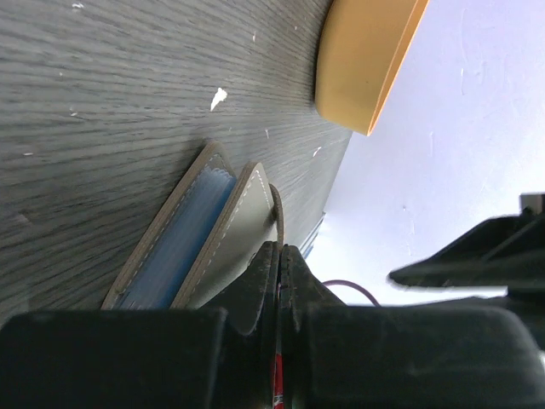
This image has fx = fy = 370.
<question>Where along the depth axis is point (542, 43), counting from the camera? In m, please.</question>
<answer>Approximately 0.515 metres.</answer>
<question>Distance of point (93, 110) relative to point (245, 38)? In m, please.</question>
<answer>About 0.068 metres apart.</answer>
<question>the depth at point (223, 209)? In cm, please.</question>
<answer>Roughly 11.2 centimetres from the viewpoint.</answer>
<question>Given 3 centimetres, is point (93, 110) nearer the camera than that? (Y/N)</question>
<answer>N.</answer>
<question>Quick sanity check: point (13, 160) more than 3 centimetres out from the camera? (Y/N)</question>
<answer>Y.</answer>
